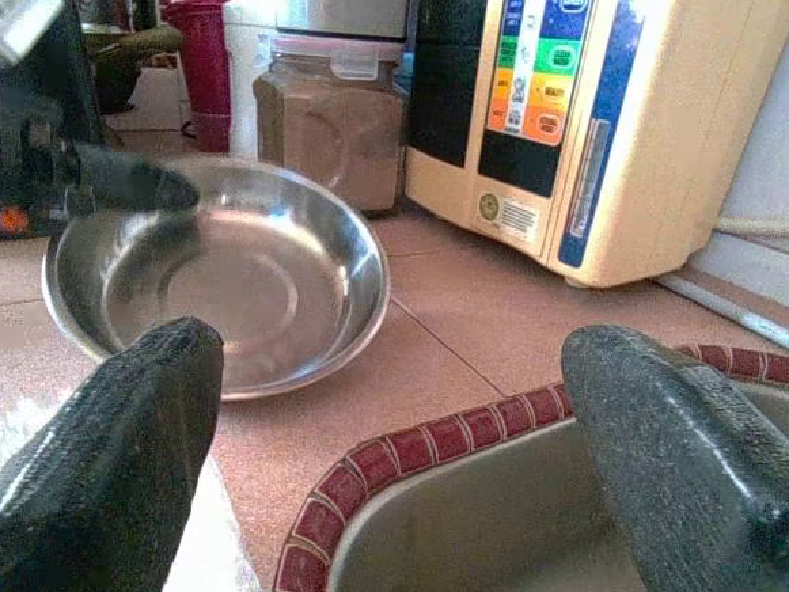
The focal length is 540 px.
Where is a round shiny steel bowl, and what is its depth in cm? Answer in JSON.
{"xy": [273, 261], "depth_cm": 31.7}
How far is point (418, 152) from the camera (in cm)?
47.6
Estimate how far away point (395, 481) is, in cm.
23.4
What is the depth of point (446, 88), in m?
0.427
